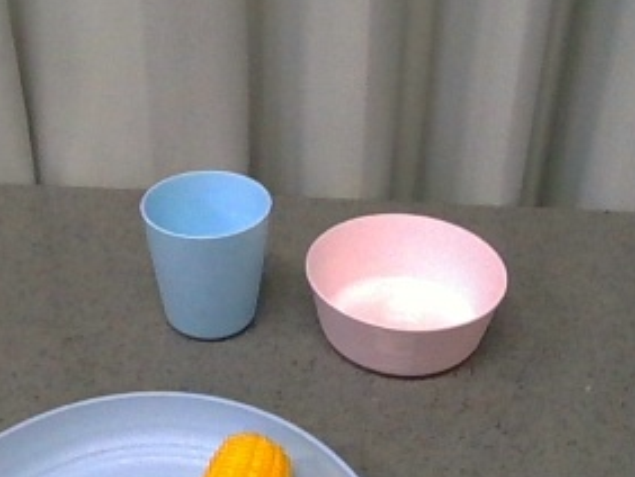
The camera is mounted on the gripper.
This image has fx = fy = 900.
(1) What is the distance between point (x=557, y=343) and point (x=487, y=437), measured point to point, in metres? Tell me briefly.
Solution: Straight-line distance, point (x=557, y=343) to point (x=487, y=437): 0.099 m.
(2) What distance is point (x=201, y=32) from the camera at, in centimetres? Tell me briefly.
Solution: The camera is separated from point (x=201, y=32) by 63.6 cm.
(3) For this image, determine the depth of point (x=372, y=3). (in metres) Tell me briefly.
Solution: The z-distance from the camera to point (x=372, y=3) is 0.627 m.
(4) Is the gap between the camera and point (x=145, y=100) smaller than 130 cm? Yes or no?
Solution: yes
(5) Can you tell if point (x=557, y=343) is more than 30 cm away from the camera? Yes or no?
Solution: yes
